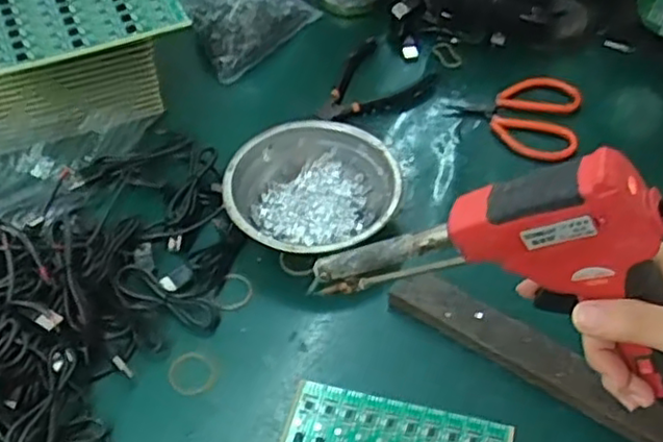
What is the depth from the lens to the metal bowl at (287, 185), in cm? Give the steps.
Edges: (221, 187), (402, 187)
Actual span parallel to the image plane ≈ 13.6 cm
Span in the image = 402 − 221 = 181 px
Focal length ≈ 700 px
Distance = focal length × actual span ÷ span in the image = 700 × 13.6 ÷ 181 = 52.6 cm
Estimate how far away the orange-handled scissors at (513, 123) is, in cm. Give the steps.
Edges: (443, 102), (572, 114)
Actual span parallel to the image plane ≈ 11.1 cm
Span in the image = √((572 − 443)² + (114 − 102)²) = 130 px
Distance = focal length × actual span ÷ span in the image = 700 × 11.1 ÷ 130 = 59.8 cm
